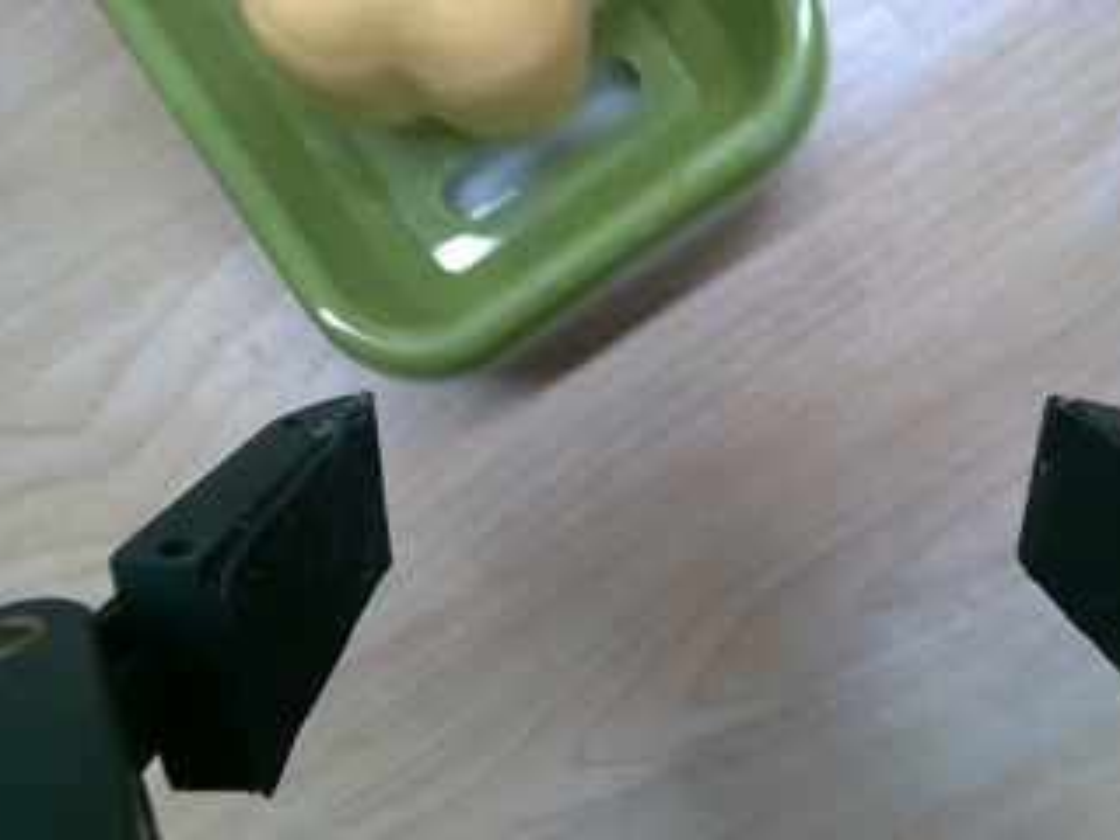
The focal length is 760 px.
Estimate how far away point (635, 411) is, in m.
0.15
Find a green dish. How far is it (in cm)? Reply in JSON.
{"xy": [411, 264], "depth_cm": 14.5}
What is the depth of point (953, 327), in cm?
14.9
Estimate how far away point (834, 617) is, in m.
0.16
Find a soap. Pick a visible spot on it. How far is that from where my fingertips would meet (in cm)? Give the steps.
Where the fingertips would meet: at (691, 470), depth ≈ 11.4 cm
Soap: at (425, 54), depth ≈ 11.3 cm
Forward = object depth − fingertip depth = 11.3 − 11.4 = -0.1 cm
Right of the fingertips ≈ -4.0 cm
Down from the fingertips ≈ -6.2 cm
Straight-line distance = √(forward² + right² + down²) = √((-0.1)² + (-4.0)² + (-6.2)²) = 7.4 cm
